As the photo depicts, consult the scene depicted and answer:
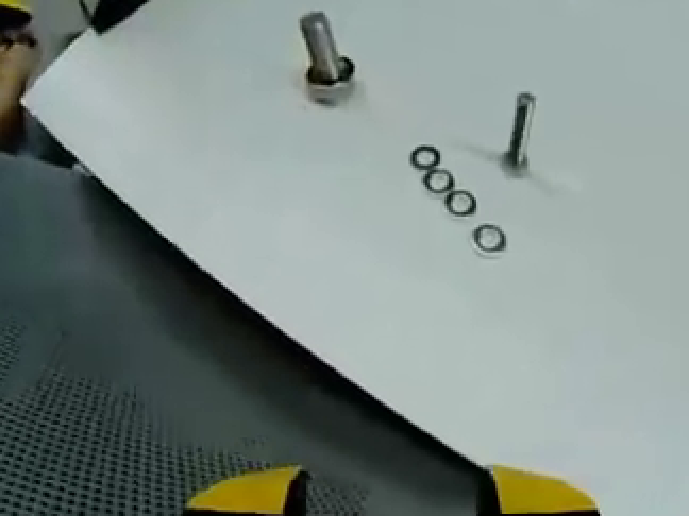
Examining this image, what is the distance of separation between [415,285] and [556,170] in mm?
115

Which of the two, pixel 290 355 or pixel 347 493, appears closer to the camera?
pixel 347 493

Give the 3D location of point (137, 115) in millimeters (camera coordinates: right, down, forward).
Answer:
(-187, -128, 360)

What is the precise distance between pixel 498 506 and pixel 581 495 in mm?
19

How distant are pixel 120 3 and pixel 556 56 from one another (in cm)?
50.4

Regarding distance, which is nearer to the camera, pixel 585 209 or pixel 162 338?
pixel 585 209

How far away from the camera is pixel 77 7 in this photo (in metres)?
1.589

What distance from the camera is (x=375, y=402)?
0.223 metres

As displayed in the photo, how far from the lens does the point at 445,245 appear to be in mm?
247

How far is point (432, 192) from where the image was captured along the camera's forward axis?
0.262 meters

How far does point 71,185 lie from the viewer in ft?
1.095

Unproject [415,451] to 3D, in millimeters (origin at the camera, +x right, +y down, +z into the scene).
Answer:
(35, 97, 208)

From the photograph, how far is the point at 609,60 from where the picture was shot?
283 mm

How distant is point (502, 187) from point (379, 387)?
0.448ft

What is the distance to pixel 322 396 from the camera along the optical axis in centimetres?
23.1

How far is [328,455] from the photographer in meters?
0.216

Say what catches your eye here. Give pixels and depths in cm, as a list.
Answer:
- thin threaded stud (519, 132): 22.8 cm
- white table (683, 88): 26.0 cm
- thicker bolt (324, 54): 27.8 cm

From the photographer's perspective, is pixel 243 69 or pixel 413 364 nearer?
pixel 413 364
